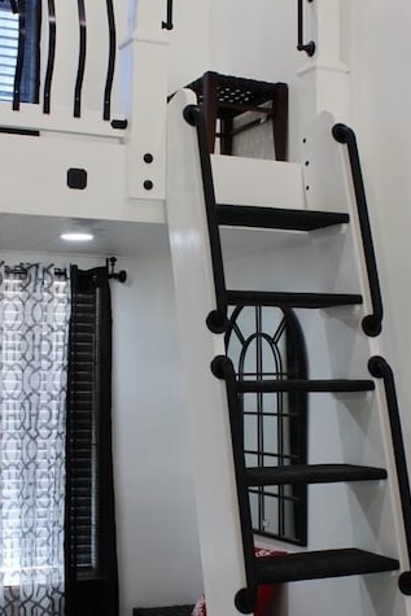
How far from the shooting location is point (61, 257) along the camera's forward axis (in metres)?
5.10

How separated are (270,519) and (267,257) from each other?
118 centimetres

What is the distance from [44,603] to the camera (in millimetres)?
4863

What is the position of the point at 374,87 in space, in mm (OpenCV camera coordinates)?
(630, -824, 3983)

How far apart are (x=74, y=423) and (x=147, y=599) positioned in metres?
0.98

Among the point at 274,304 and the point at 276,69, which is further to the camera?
the point at 276,69

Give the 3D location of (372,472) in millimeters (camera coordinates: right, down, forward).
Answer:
(545, 538, 3432)

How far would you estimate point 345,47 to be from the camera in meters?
4.17

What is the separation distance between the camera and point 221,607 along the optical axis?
3.29 metres

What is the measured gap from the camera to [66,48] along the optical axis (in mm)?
5249

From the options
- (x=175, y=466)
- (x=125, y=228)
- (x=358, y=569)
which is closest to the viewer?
(x=358, y=569)

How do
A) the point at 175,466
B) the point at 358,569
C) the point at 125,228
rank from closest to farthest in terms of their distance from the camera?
the point at 358,569
the point at 125,228
the point at 175,466

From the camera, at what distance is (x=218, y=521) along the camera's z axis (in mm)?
3333

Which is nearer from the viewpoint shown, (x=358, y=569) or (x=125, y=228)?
(x=358, y=569)

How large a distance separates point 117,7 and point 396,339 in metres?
2.58

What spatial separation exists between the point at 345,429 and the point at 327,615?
994 mm

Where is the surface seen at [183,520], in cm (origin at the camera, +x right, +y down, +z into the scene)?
(-11, 108, 530)

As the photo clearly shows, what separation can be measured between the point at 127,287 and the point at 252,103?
1159 mm

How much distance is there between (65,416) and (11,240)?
90cm

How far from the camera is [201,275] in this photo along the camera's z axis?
3.51 m

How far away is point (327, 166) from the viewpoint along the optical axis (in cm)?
390

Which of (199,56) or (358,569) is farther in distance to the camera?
(199,56)

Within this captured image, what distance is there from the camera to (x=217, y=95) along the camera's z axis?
4492 mm
